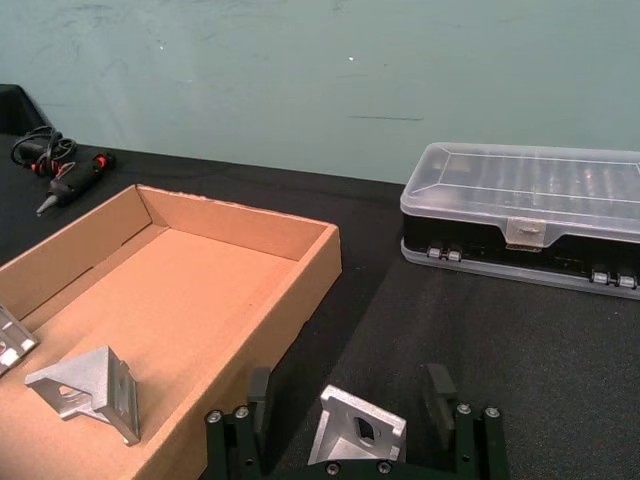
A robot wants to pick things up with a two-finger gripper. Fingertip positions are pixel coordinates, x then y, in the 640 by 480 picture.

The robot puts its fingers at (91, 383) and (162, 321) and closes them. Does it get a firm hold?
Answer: No

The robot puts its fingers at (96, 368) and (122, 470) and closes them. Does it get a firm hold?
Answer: Yes

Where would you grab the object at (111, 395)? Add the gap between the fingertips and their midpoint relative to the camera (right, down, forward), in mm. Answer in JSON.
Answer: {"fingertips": [[76, 437], [144, 357]], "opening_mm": 50, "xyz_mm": [-111, 83, 211]}

